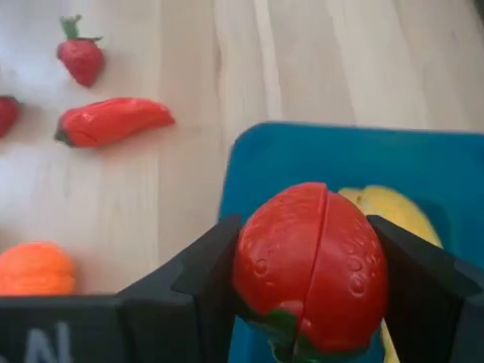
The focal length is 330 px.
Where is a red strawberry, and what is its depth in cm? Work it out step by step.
Location: (80, 54)
Edge pixels: (63, 63), (91, 38)
Apparent size = sqrt((91 - 63)^2 + (63 - 38)^2) = 38 px
Physical size ≈ 3.0 cm
Distance = focal length * physical size / apparent size = 330 * 3.0 / 38 = 26.1 cm
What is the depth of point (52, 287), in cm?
18.8
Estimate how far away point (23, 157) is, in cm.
26.2
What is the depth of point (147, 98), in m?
0.259
